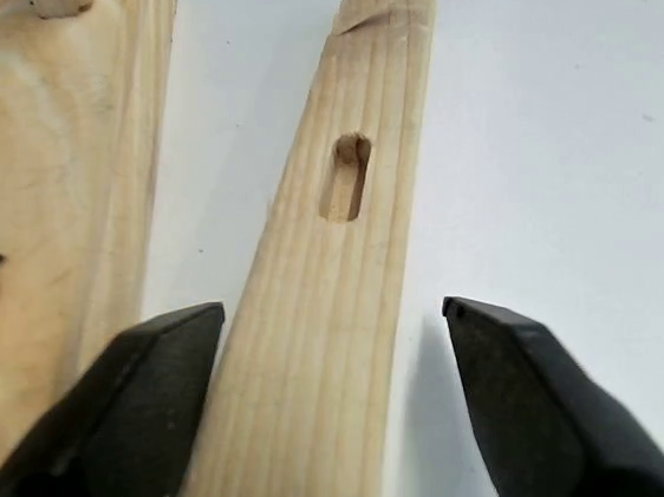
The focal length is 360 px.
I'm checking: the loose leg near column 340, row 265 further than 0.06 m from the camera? Yes
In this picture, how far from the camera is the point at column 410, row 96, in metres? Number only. 0.114
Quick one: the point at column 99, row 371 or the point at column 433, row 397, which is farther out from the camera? point at column 433, row 397
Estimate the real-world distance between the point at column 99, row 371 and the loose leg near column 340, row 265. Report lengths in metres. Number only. 0.053
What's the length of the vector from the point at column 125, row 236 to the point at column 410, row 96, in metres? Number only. 0.099
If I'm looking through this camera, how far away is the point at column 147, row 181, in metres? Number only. 0.129
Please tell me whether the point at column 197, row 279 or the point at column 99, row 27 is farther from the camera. point at column 99, row 27
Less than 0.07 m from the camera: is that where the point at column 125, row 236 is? No
